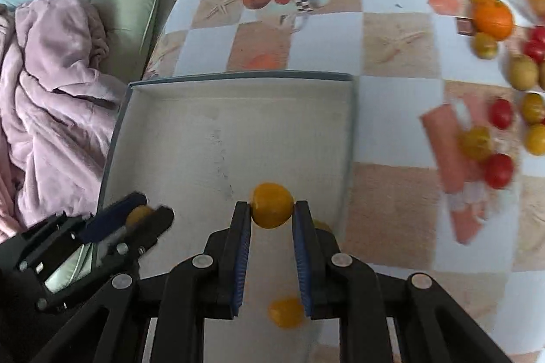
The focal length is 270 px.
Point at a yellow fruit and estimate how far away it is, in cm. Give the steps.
Location: (272, 202)
Opposite edges: (272, 183), (272, 228)
Apparent size = 228 - 183 = 45 px
Actual size ~ 2.1 cm
Distance from the camera = focal length * actual size / apparent size = 270 * 2.1 / 45 = 12.6 cm
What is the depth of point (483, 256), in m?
0.119
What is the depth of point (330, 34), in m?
0.210
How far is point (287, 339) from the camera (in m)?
0.151
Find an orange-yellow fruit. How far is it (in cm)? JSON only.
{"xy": [287, 313], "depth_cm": 14.4}
